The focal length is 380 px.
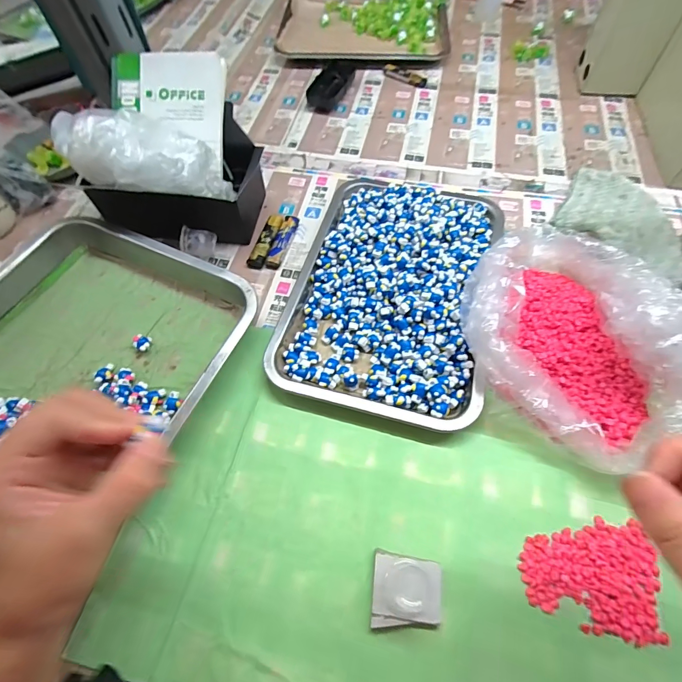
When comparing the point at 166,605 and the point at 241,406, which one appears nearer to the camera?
the point at 166,605

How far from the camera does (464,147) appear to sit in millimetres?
560

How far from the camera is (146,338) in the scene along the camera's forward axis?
40.3cm

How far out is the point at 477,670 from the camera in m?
0.265

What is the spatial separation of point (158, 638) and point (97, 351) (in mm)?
271

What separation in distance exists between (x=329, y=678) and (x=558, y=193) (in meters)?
0.572

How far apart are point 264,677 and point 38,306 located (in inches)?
16.78

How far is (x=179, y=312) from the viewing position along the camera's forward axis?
0.429 metres

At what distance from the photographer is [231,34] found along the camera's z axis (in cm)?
74.1

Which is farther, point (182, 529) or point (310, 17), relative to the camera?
point (310, 17)

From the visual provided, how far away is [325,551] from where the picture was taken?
0.308 meters

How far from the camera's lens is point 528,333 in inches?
14.66

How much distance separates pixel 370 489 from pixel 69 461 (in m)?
0.223

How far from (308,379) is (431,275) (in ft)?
0.559

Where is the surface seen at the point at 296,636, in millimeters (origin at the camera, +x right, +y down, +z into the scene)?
(-33, 217, 280)

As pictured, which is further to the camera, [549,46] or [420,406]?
[549,46]

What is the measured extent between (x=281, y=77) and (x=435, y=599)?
2.589 ft

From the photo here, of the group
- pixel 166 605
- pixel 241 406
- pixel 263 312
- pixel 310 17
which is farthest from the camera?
pixel 310 17

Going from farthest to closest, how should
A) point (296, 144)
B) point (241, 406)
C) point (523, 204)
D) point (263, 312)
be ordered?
point (296, 144), point (523, 204), point (263, 312), point (241, 406)

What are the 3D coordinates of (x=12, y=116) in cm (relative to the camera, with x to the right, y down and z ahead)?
(-40.9, -28.0, 47.4)

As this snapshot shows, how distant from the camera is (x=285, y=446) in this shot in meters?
0.351

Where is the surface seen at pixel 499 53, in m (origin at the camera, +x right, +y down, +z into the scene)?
(0.285, -0.518, 0.686)

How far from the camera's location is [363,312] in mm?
406
